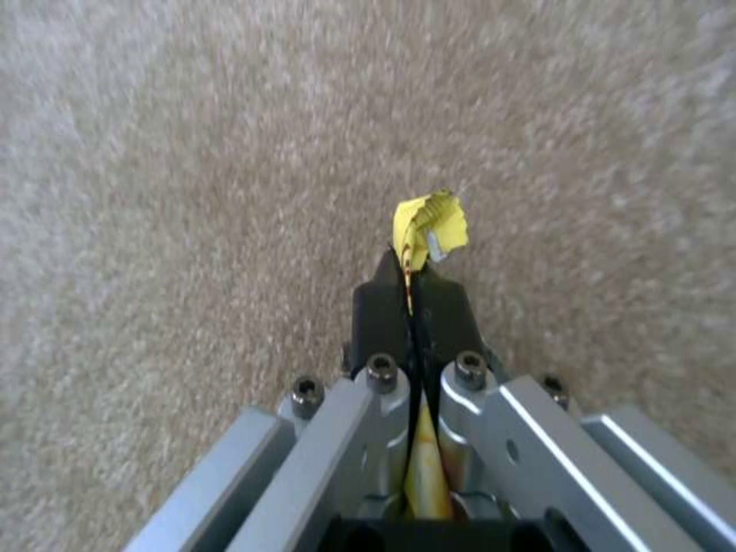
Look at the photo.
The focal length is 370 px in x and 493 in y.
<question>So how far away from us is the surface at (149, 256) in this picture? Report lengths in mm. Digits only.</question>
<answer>155</answer>
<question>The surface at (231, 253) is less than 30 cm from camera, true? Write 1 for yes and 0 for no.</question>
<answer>1</answer>
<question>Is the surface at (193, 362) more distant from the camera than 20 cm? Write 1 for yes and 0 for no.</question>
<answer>0</answer>
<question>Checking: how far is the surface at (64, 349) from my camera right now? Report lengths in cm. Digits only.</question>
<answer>15.4</answer>
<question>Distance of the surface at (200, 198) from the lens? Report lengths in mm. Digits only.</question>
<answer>156</answer>
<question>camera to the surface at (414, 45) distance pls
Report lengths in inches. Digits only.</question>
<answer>5.9</answer>
